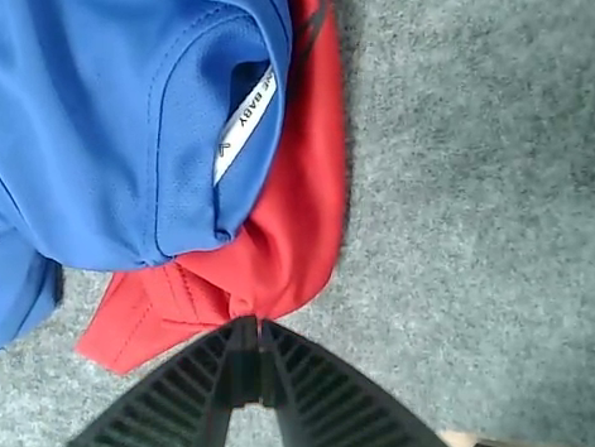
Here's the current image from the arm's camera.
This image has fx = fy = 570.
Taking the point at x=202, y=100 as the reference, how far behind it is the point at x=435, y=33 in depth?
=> Approx. 3.1 centimeters
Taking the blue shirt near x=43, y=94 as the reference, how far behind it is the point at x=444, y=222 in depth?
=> Approx. 4.0 centimeters
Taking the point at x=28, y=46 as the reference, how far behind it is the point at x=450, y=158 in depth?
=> Approx. 4.0 centimeters
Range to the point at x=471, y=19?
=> Approx. 20.7 centimeters
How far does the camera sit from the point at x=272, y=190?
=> Approx. 19.1 centimeters
